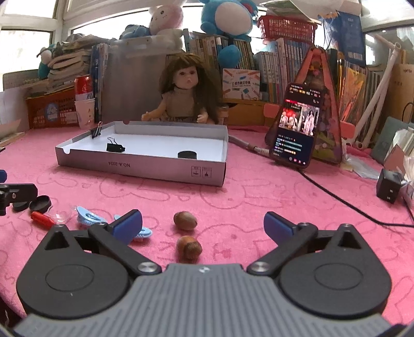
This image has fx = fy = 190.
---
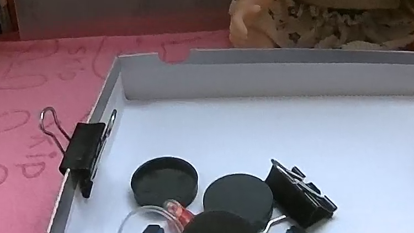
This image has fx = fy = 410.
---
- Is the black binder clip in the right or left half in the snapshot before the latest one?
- left
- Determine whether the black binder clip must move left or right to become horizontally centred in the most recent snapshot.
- left
